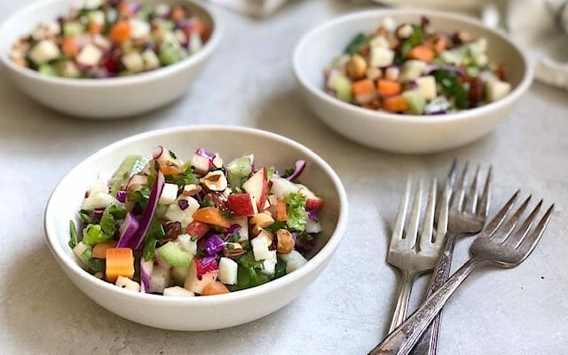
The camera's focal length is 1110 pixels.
What width must the gripper clear to close on the diced apple at (257,187)?
1.4 centimetres

Can you estimate how wide the silver fork at (408,242) actually is?
2.8 centimetres

how long is the diced cucumber at (175,255) actually, not in the image
1.8 centimetres

How far away does the diced cucumber at (175,255) sit from the point where this was shot?
57.6 centimetres

How long is the bowl rim at (211,298)?
15.4 centimetres

The diced apple at (257,187) to the diced cucumber at (175,255), how far?
6.4 centimetres

I'd like the real length of the diced carrot at (211,216), please.
2.0 centimetres

